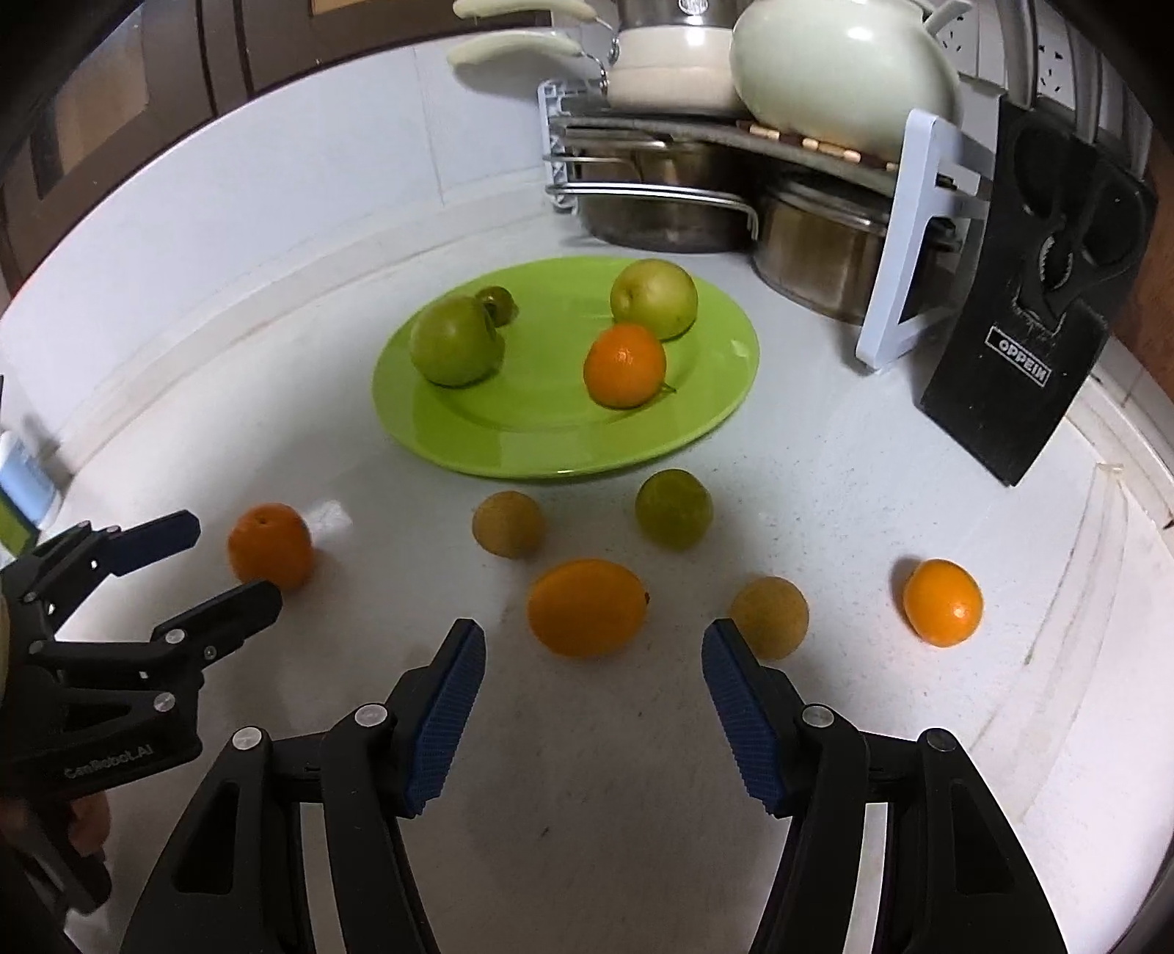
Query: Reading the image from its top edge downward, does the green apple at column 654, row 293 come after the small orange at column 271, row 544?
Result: no
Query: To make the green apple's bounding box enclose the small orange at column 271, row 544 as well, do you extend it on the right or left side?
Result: left
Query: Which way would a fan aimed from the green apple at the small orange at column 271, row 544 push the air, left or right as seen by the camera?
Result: left
